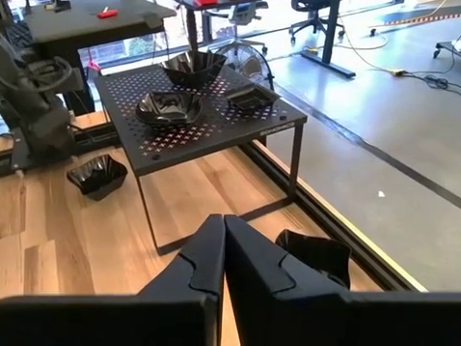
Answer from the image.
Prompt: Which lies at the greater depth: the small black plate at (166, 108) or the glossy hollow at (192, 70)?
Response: the glossy hollow

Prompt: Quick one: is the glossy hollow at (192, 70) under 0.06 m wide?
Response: no

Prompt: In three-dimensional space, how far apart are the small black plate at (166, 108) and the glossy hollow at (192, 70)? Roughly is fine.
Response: 0.16 m

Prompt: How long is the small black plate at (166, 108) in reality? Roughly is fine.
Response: 0.08 m

